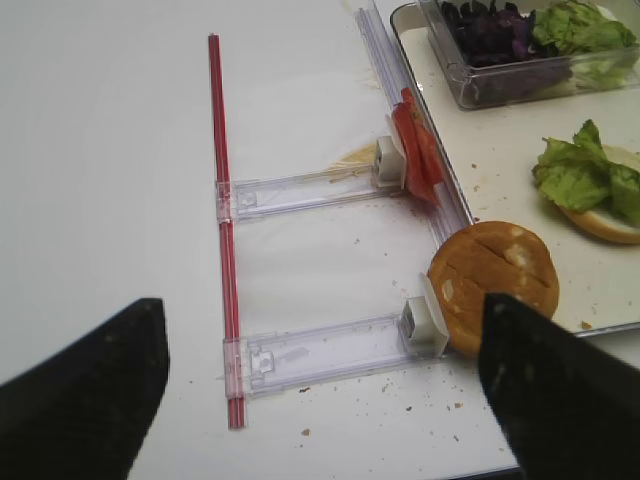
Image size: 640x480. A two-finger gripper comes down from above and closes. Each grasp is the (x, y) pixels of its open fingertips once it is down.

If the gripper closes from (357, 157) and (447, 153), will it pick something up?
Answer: Yes

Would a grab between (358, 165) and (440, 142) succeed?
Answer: Yes

